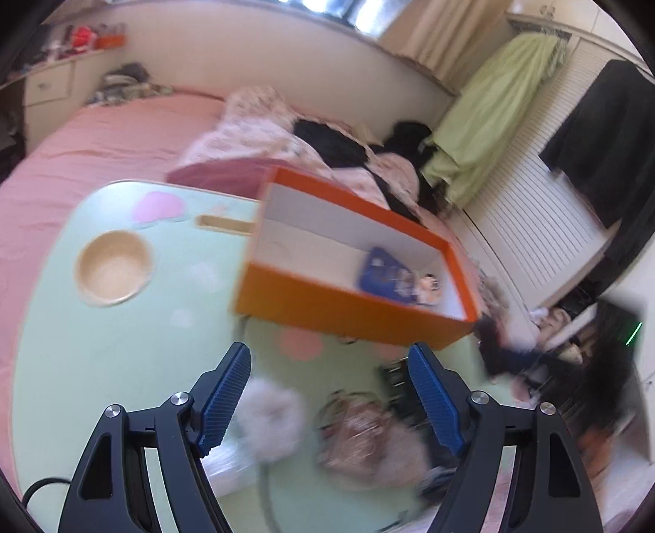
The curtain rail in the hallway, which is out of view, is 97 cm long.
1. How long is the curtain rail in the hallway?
The hallway curtain rail is 97 cm long.
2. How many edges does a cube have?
Twelve edges
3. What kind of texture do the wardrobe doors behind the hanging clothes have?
They have rows of thin slats, like a louvred shutter.
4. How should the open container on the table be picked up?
Grip it gently by its side walls and keep it level so the things inside don't tip out.
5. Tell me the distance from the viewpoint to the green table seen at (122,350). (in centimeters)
12.5 centimetres
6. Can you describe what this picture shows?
A gripper reaches over a pale green table with an open orange box, a small round bowl and other bits on it, in a bedroom with a pink bed and clothes hanging by a wardrobe.
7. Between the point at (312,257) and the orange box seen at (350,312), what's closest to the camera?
The orange box seen at (350,312)
